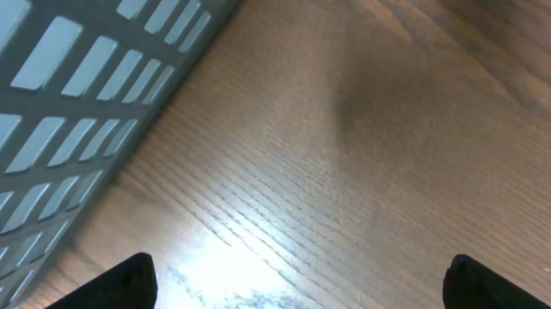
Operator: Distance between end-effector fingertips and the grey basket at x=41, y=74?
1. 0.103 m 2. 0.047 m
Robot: 1
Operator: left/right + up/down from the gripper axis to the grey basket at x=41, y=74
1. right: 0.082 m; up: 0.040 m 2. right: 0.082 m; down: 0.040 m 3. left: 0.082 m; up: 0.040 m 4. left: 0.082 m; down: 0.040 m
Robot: 3
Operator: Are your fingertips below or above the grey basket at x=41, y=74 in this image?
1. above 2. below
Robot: 2
